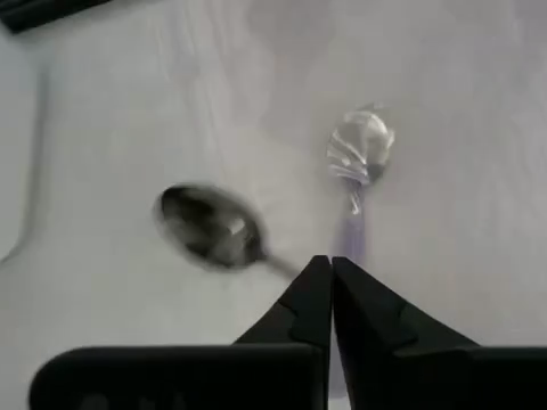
Q: depth of the spot at pixel (472, 247)
A: The depth of the spot at pixel (472, 247) is 19.9 centimeters.
Q: With the dark spoon at (213, 226) as zero, what's the depth of the spot at pixel (95, 165)?
A: From the camera, the spot at pixel (95, 165) is more distant than the dark spoon at (213, 226) by 6.1 centimeters.
Q: The spot at pixel (427, 283) and the lilac-handled spoon at (359, 161): distance?
A: The real-world distance between the spot at pixel (427, 283) and the lilac-handled spoon at (359, 161) is approximately 8.4 centimeters.
Q: Camera distance of the lilac-handled spoon at (359, 161)?
A: By my estimate, the lilac-handled spoon at (359, 161) is 23.2 centimeters from the camera.
Q: What's the straight distance from the spot at pixel (472, 247) over to the dark spoon at (213, 226)?
A: distance from the spot at pixel (472, 247) to the dark spoon at (213, 226) is roughly 14.7 centimeters
Q: distance from camera to the spot at pixel (427, 283)?
A: The spot at pixel (427, 283) is at a depth of 19.8 centimeters.
Q: Distance of the spot at pixel (234, 243) from the lens?
A: Looking through the camera, the spot at pixel (234, 243) is about 21.4 centimeters away.
Q: what depth is the spot at pixel (431, 47) at
A: The distance between the lens and the spot at pixel (431, 47) is 25.0 centimeters.
